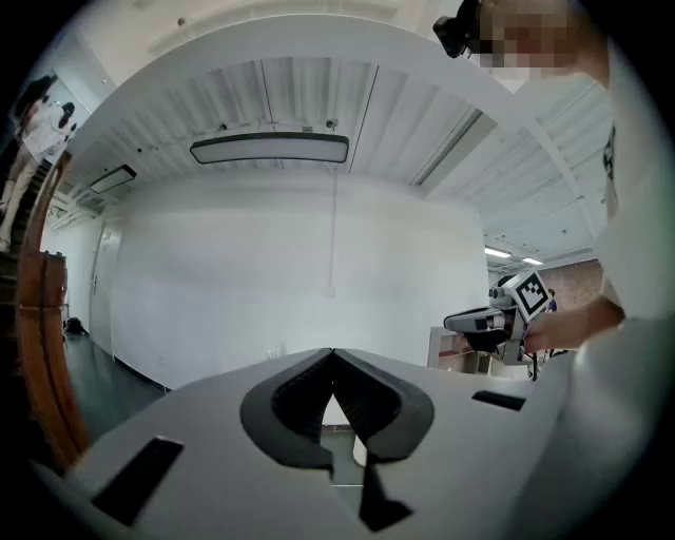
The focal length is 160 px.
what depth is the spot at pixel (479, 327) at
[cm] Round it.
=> about 21 cm
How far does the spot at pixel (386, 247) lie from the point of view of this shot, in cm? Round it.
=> about 147 cm
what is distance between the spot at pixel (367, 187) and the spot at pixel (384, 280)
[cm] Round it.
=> about 100 cm
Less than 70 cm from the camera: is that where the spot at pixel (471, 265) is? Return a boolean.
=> false
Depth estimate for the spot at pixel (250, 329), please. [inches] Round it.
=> about 49 in
